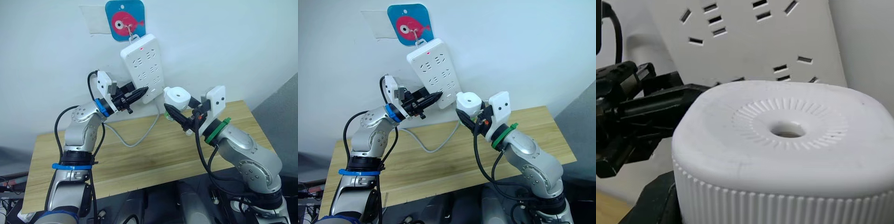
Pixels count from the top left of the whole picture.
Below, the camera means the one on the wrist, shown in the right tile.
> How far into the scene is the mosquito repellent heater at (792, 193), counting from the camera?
Close to 5.9 centimetres.
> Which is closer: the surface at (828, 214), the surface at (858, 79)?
Should be the surface at (828, 214).
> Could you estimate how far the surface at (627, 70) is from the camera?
20.5 centimetres, roughly.
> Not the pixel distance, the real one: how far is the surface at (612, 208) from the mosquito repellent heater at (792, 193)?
The distance is about 50.7 centimetres.
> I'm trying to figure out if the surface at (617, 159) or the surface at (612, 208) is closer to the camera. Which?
The surface at (617, 159) is nearer the lens.
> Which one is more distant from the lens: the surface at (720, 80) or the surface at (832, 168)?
The farther one is the surface at (720, 80).
